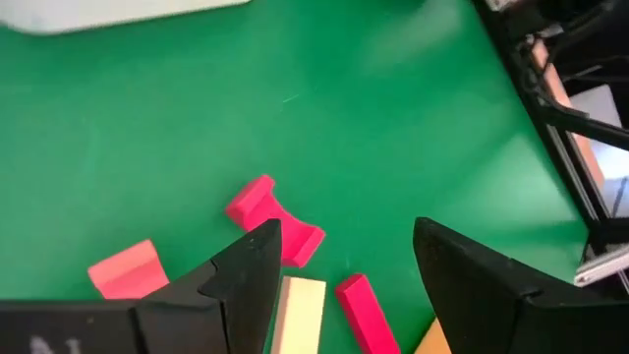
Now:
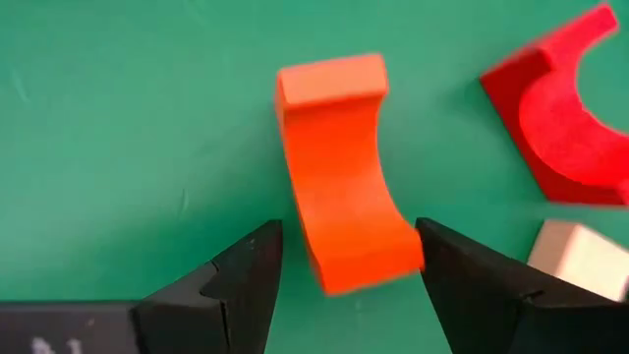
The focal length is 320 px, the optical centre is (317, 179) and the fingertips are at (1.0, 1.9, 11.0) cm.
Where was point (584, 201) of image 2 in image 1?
[284, 265]
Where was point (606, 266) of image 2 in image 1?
[311, 293]
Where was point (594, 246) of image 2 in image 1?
[303, 284]
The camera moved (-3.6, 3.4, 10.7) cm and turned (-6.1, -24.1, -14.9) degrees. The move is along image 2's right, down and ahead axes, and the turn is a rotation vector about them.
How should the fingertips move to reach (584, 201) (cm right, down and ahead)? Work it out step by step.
Match in image 1: (284, 265)
Lens distortion: small
With the camera's turn undone = (284, 265) rotated by (6.1, 24.1, 14.9) degrees = (403, 238)
Shift in x = 403 - 584 = -181 px
Pixels from centre = 403 - 317 = 86 px
Depth = (focal length * move right - pixels from centre * move ahead) / shift = (320 * (-3.6) - 86 * 10.7) / (-181) = (-1152 - 920.2) / (-181) = -2072.2 / (-181) = 11.4 cm
Right of the camera ≈ 9.7 cm
Down from the camera ≈ 0.8 cm
Offset = (right, down, depth) - fingertips = (9.7, 0.8, 11.4) - (1.0, 1.9, 11.0) = (8.7, -1.1, 0.4) cm
Between the fingers? no
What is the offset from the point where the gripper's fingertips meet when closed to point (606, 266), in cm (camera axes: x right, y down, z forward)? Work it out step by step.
Match in image 1: (311, 293)
Lens distortion: small
With the camera's turn undone = (311, 293) rotated by (6.1, 24.1, 14.9) degrees = (422, 274)
Shift in x = 422 - 606 = -184 px
Pixels from centre = 422 - 317 = 105 px
Depth = (focal length * move right - pixels from centre * move ahead) / shift = (320 * (-3.6) - 105 * 10.7) / (-184) = (-1152 - 1123.5) / (-184) = -2275.5 / (-184) = 12.4 cm
Right of the camera ≈ 11.4 cm
Down from the camera ≈ 3.4 cm
Offset = (right, down, depth) - fingertips = (11.4, 3.4, 12.4) - (1.0, 1.9, 11.0) = (10.4, 1.5, 1.4) cm
Between the fingers? no
